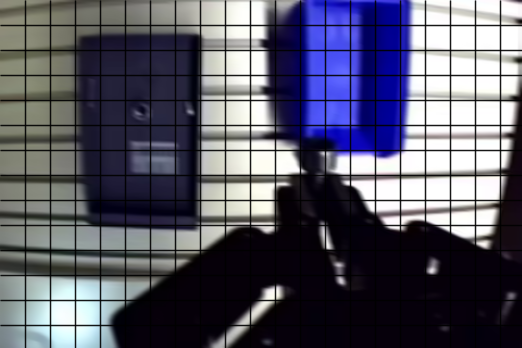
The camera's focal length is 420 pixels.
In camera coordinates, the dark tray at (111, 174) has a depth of 45.6 cm.
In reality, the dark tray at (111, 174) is 12.8 cm wide.
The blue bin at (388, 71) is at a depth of 40.2 cm.
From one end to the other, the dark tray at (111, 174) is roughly 20.8 cm.
